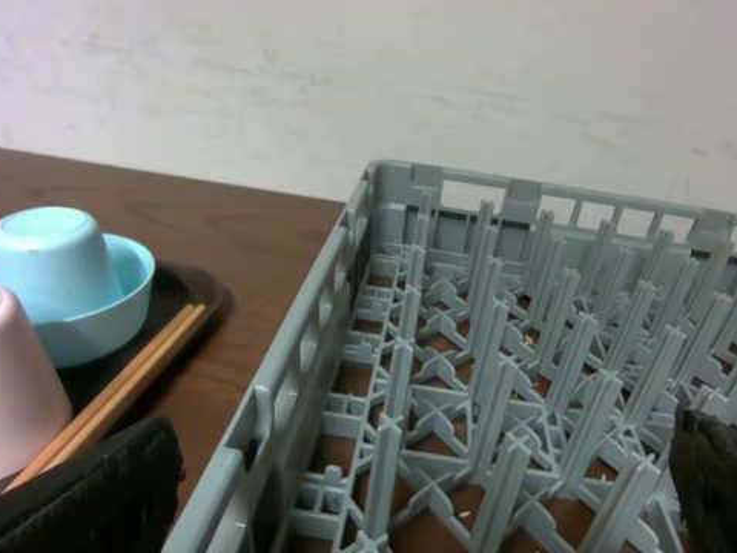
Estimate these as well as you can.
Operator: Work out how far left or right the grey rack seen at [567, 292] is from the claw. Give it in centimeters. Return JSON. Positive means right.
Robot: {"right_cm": 10.8}
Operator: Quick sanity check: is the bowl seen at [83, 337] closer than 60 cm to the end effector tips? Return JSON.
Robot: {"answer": true}
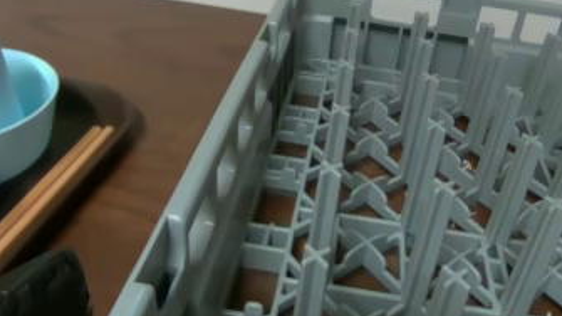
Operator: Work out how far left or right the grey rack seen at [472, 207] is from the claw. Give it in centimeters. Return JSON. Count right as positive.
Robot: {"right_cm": 8.7}
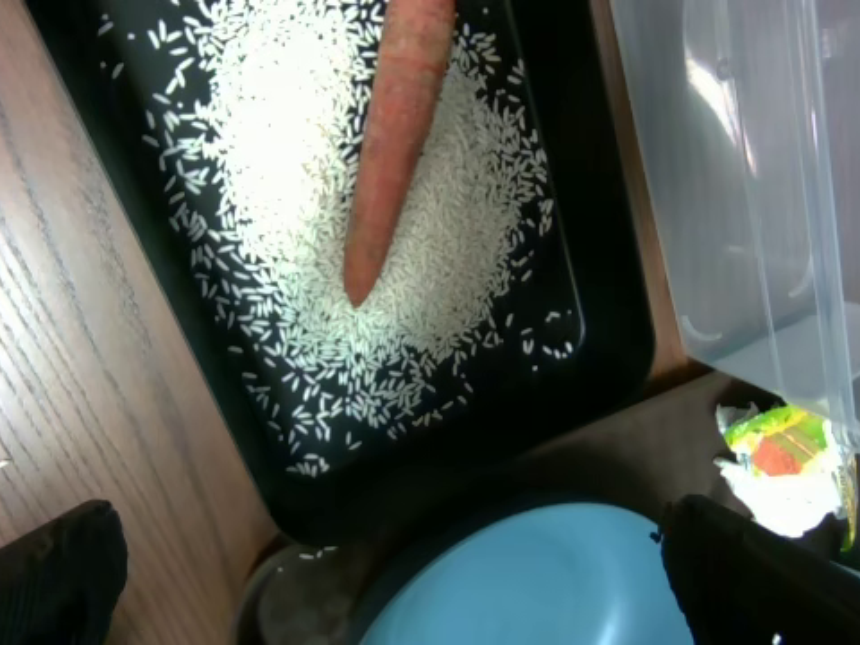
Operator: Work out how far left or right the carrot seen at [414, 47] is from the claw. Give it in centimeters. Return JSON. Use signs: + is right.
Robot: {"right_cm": 1.0}
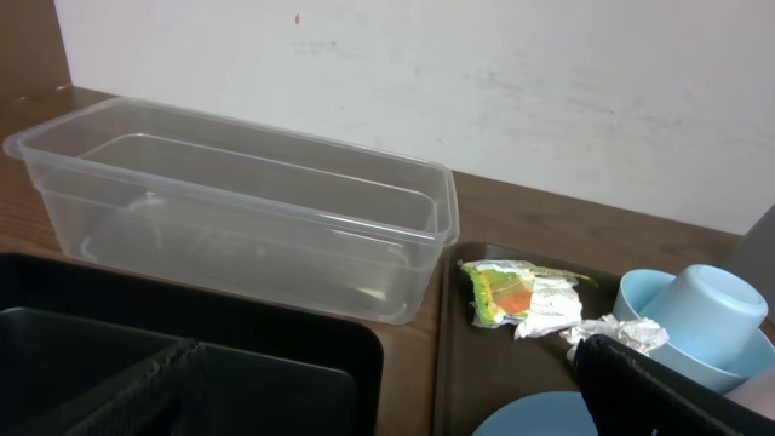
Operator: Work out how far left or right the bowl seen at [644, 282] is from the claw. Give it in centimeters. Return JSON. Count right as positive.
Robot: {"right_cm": 23.9}
